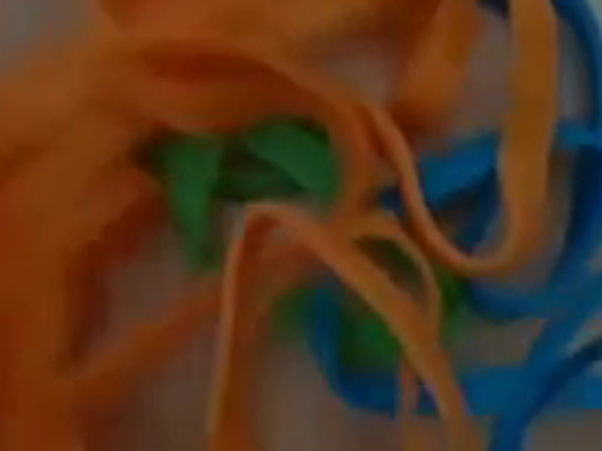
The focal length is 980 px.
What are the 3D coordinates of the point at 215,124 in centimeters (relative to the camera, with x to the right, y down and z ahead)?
(-1.0, -1.2, 12.7)

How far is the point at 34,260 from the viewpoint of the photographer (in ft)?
0.412

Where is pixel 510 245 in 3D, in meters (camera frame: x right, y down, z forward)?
(0.027, 0.003, 0.124)

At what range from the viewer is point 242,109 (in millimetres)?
126

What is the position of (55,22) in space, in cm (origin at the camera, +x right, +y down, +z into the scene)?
(-3.3, -2.7, 14.2)

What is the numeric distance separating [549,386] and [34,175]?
0.237 feet

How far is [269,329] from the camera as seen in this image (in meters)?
0.132

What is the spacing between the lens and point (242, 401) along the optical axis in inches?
5.13

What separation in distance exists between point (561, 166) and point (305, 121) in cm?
3.5

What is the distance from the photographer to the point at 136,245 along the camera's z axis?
13.4 centimetres

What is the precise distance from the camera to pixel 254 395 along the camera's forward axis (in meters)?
0.132

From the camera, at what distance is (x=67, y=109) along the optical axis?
4.93 inches

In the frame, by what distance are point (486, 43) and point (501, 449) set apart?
0.054 m

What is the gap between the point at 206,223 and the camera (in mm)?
131

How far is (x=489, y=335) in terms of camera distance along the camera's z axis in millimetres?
130

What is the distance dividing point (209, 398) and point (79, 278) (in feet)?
0.076

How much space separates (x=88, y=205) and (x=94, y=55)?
0.018 metres

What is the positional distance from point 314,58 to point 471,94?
0.021 metres
